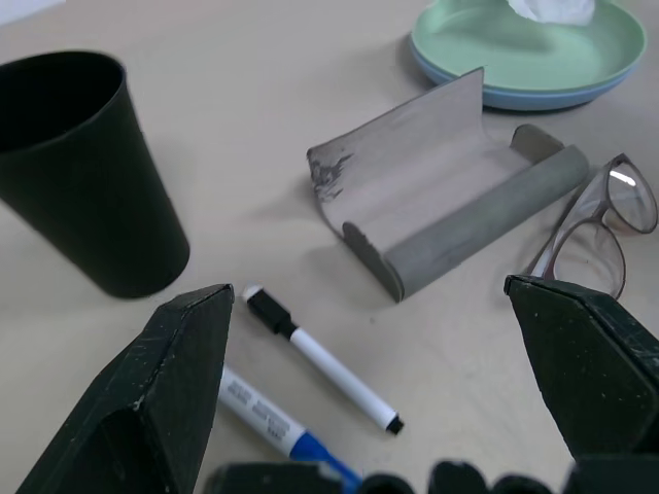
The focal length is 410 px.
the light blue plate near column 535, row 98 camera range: 30.2 centimeters
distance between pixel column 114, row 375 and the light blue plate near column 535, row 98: 33.2 centimeters
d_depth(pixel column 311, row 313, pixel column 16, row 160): 7.8 centimeters
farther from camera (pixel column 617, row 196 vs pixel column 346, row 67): pixel column 346, row 67
